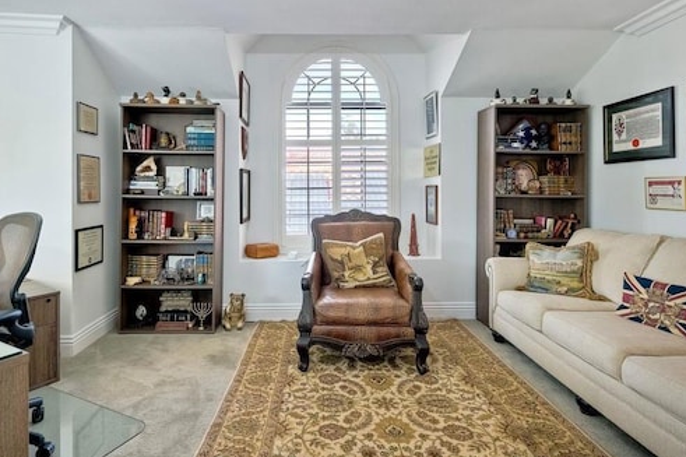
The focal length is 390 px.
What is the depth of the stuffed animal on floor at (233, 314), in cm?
350.8
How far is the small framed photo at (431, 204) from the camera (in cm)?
395.3
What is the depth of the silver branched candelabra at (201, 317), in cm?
345.6
